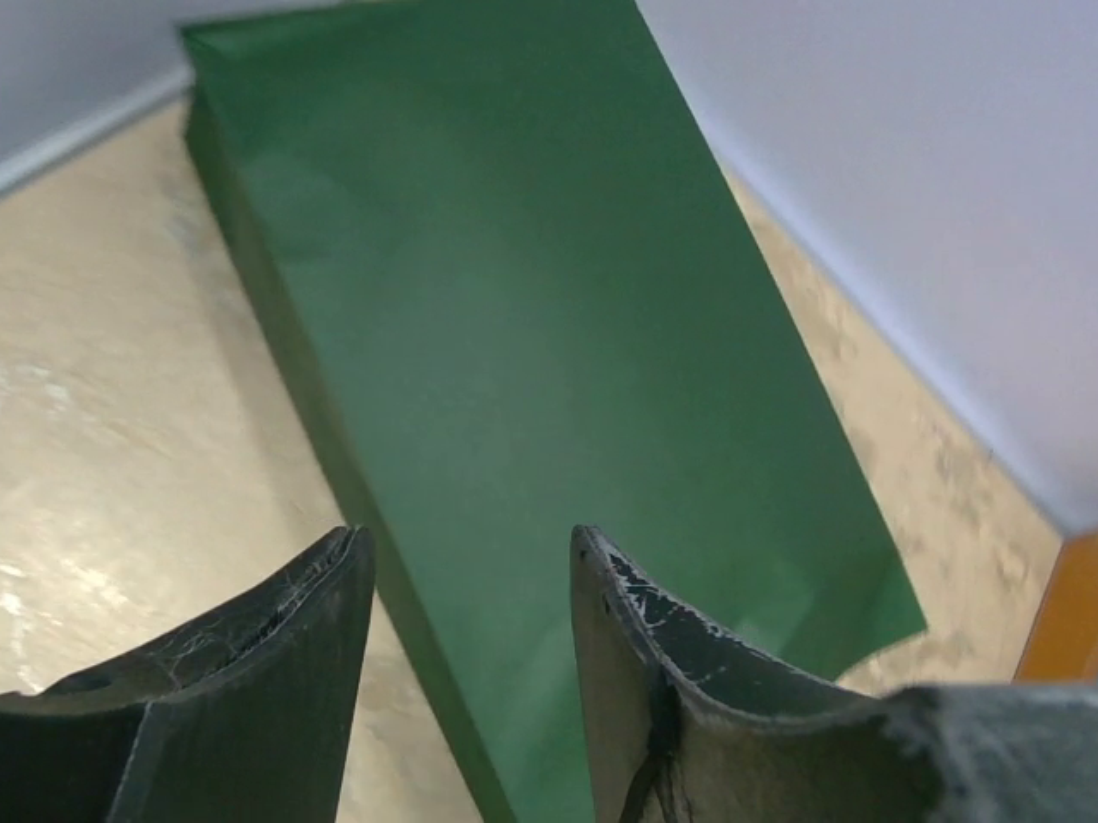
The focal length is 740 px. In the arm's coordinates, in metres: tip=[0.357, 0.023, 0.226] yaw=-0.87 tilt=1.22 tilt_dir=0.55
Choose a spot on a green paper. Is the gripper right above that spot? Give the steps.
Green paper: pixel (548, 369)
Where the gripper would land: (306, 617)
Error right in the picture ≈ 0.076 m
Error up in the picture ≈ 0.096 m
Picture right, in the arm's axes = (cos(yaw), sin(yaw)) = (cos(-0.87), sin(-0.87)) = (0.645, -0.764)
Picture up, in the arm's axes = (-sin(yaw), cos(yaw)) = (0.764, 0.645)
Move = error right * picture right + error up * picture up = 0.076 * (0.645, -0.764) + 0.096 * (0.764, 0.645) = (0.122, 0.004) m
New position = tip + move = (0.357, 0.023) + (0.122, 0.004) = (0.479, 0.027) m
Length of the move = sqrt(0.122^2 + 0.004^2) = 0.122 m
Lined up (within 0.02 m)? 0.122 >= 0.02, so no
